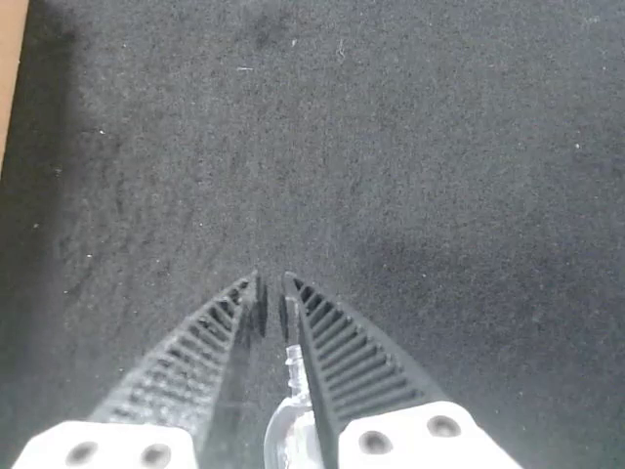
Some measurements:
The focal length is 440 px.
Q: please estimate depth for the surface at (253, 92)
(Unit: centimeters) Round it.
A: 19
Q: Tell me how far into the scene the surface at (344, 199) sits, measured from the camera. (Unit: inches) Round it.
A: 7
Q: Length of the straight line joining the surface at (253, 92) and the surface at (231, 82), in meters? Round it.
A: 0.01
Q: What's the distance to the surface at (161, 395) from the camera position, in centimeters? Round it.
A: 9
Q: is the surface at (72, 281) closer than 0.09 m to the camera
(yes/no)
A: no
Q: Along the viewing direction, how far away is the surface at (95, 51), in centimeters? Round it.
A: 20
